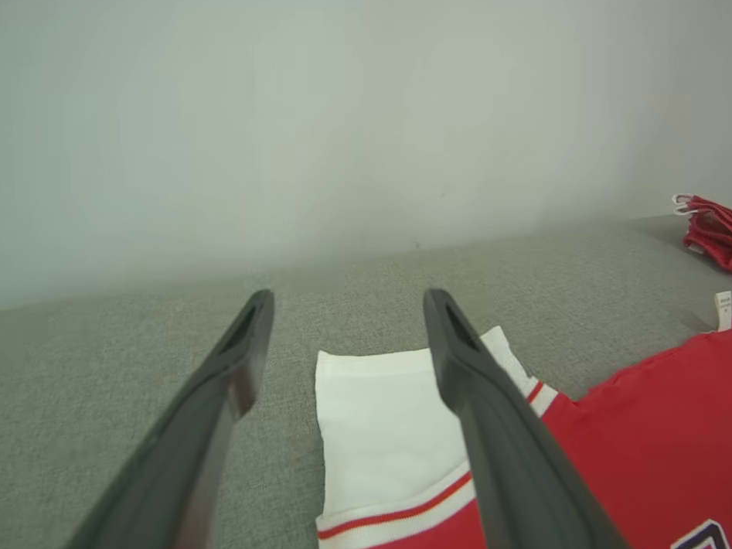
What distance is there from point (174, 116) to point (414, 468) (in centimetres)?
35.9

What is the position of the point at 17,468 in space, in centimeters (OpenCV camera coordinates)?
(-17.6, 9.9, 17.3)

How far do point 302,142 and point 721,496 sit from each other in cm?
42.3

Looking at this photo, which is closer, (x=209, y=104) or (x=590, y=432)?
(x=590, y=432)

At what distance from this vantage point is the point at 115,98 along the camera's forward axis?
317 millimetres

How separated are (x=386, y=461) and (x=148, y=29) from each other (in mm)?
378

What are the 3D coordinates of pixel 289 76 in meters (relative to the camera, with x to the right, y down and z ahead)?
(-0.077, -0.198, 0.364)

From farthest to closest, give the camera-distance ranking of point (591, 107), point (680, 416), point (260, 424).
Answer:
point (591, 107), point (680, 416), point (260, 424)

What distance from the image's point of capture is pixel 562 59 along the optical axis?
0.47m

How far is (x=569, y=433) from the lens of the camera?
8.63 inches

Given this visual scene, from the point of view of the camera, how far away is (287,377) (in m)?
0.23

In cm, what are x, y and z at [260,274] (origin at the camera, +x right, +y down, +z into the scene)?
(-9.7, 0.1, 33.9)

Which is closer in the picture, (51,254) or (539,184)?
(51,254)

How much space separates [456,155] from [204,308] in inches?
14.58

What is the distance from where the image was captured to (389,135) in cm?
44.3

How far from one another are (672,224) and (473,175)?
0.863ft

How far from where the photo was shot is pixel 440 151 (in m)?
0.48

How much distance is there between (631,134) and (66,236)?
2.580 ft

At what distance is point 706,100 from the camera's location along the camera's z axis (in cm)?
61.4

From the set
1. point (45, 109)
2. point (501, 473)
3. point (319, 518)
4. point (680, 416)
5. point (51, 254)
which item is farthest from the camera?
point (51, 254)

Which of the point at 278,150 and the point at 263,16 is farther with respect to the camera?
the point at 278,150

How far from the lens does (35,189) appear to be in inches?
13.03

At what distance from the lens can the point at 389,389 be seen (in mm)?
232
